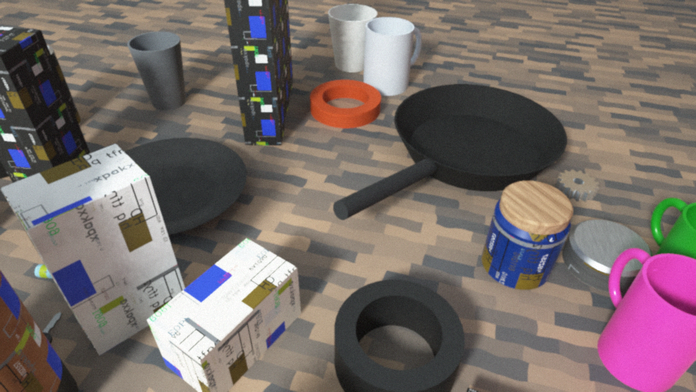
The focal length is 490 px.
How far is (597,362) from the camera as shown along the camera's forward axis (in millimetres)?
458

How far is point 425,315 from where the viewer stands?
0.45m

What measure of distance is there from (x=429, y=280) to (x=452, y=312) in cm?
9.1

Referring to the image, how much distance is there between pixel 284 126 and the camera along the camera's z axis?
758 millimetres

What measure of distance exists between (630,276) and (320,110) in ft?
1.55

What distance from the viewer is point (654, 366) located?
413 mm

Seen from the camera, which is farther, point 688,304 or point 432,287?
point 432,287

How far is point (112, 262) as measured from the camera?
413mm

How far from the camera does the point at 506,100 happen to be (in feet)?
2.52

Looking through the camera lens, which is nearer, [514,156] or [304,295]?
[304,295]

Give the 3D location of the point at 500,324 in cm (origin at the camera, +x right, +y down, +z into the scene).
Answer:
(15.3, 12.9, 48.8)

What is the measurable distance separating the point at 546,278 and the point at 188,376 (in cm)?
36.7

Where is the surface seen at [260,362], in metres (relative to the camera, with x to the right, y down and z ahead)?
(-0.082, 0.155, 0.453)

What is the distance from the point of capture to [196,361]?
0.38 meters

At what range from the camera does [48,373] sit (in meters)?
0.38

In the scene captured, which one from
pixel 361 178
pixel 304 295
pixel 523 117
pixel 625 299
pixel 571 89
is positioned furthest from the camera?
pixel 571 89

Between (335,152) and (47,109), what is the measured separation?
36.2cm

